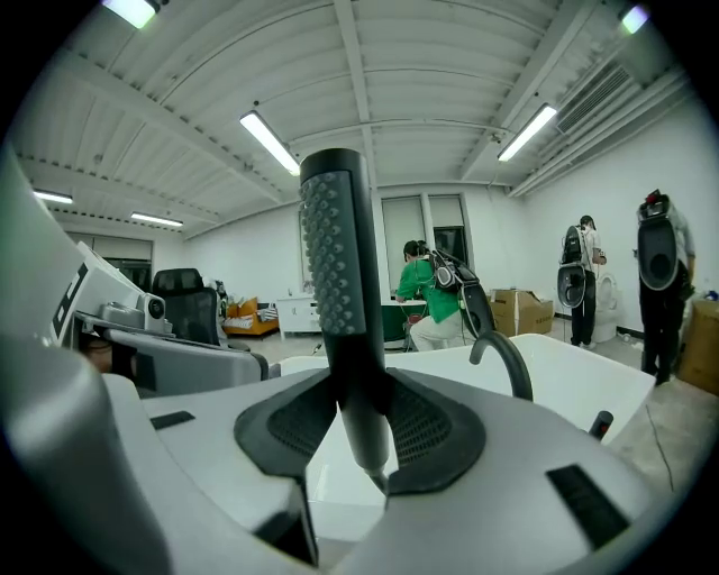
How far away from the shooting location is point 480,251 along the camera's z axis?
2870 mm

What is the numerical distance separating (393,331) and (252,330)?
260.3 centimetres

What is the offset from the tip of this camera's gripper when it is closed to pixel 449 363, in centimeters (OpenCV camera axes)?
(45.6, 34.3, 65.4)

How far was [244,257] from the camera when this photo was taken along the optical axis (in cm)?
357.4

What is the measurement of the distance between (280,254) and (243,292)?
4.505 ft

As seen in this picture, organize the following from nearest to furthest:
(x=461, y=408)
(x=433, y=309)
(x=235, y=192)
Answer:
(x=461, y=408), (x=433, y=309), (x=235, y=192)

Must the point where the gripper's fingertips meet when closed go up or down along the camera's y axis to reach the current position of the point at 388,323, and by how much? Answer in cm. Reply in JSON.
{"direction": "down", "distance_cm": 53.7}

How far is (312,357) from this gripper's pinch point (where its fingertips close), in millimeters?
879

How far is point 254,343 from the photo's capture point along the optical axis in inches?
105.83

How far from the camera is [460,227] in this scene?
311.4 cm

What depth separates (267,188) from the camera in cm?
266.2

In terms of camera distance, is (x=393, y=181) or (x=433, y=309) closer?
(x=433, y=309)

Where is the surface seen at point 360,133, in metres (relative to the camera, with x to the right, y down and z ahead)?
(-0.019, -2.069, 1.837)

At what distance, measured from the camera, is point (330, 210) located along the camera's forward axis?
6.9cm

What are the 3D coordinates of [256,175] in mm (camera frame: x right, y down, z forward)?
(-1797, -1887, 2335)

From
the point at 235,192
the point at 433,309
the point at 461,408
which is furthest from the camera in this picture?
the point at 235,192

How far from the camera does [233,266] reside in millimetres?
3619

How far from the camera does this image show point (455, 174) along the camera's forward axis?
270.1 centimetres

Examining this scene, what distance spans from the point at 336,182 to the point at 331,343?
75 millimetres

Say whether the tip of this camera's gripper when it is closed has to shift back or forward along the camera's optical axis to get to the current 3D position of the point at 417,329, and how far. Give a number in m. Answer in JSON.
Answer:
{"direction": "forward", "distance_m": 1.326}

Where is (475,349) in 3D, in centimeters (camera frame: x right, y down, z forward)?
(21.5, 12.1, 27.2)

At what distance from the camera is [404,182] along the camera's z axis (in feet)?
9.411

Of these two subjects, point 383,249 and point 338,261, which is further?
point 383,249

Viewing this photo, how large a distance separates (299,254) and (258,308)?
156.1 centimetres

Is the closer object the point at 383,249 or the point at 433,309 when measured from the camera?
the point at 433,309

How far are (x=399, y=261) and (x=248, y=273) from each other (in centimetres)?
343.2

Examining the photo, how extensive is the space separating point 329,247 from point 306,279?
3.548 meters
